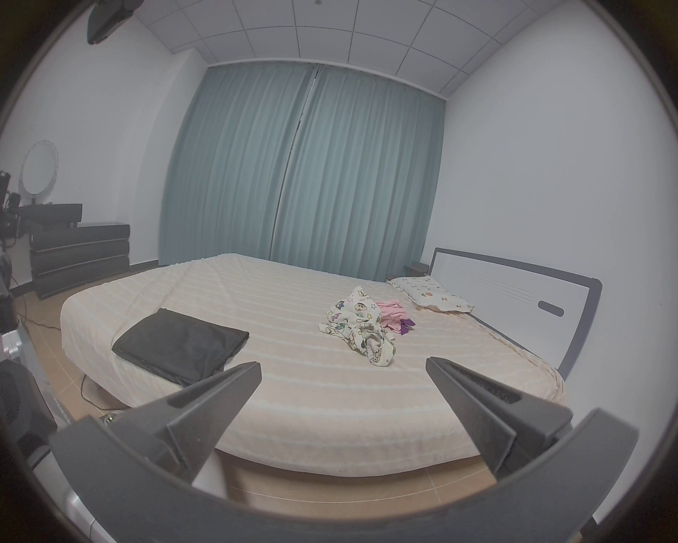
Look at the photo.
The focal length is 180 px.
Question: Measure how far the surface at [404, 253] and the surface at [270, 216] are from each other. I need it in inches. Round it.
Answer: 62

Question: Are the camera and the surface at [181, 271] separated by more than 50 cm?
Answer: yes

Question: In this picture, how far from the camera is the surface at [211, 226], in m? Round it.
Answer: 1.85

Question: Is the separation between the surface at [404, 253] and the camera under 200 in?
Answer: yes

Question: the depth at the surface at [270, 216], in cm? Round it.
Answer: 187

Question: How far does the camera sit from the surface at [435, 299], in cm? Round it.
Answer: 114

